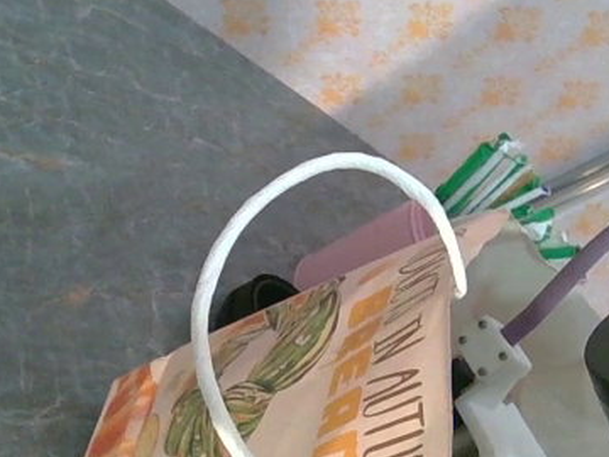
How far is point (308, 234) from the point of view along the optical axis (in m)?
0.67

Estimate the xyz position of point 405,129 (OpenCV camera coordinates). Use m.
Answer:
(0.124, -0.121, 0.831)

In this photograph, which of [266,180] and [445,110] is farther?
[445,110]

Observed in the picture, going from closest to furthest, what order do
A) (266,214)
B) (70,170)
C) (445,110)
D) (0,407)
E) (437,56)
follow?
(0,407) < (70,170) < (266,214) < (437,56) < (445,110)

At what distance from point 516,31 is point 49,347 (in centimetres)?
56.7

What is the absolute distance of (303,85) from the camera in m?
0.77

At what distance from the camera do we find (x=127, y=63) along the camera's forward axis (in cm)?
58.0

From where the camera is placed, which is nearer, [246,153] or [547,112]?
[246,153]

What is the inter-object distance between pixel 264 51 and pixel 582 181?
46.5cm

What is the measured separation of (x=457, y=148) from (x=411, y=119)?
0.287 feet

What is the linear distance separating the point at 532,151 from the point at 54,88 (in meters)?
0.61

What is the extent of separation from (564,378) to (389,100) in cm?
54.6

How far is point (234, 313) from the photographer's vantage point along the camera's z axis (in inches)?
19.47

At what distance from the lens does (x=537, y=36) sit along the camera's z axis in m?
0.73

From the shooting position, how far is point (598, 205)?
2.912ft

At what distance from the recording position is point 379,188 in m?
0.82

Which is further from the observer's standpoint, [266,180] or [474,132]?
[474,132]

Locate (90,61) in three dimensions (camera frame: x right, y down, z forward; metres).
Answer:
(-0.172, -0.133, 0.548)

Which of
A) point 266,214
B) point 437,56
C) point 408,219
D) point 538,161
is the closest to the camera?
point 408,219

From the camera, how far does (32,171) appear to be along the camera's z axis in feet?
1.51

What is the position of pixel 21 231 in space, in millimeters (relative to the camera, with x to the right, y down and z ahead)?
(-184, 2, 434)

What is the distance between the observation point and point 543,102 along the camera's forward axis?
804 mm

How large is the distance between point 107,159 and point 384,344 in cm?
35.0
